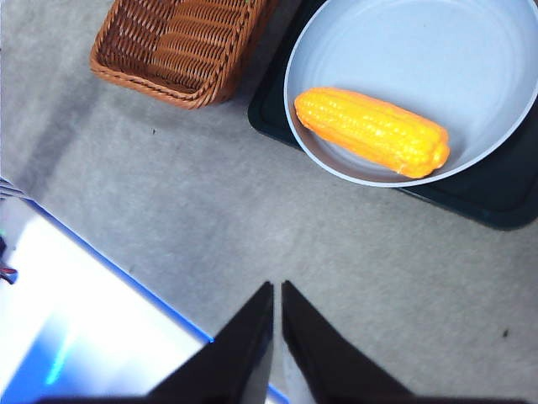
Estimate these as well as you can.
I need the width of the corn seen at x=371, y=130.
Answer: Just about 4.5 cm.
I need the length of the corn seen at x=371, y=130.
Answer: Approximately 13.2 cm.
Farther one, the corn seen at x=371, y=130 or the light-blue plate seen at x=403, y=43?
Answer: The light-blue plate is further.
Which has the larger depth value, the flat black tray seen at x=504, y=189 or the brown wicker basket seen at x=181, y=43?
Answer: The brown wicker basket is the more distant one.
Based on this photo, what's the distance between the flat black tray seen at x=504, y=189 and the brown wicker basket seen at x=181, y=43?
Answer: Somewhere around 37.0 cm.
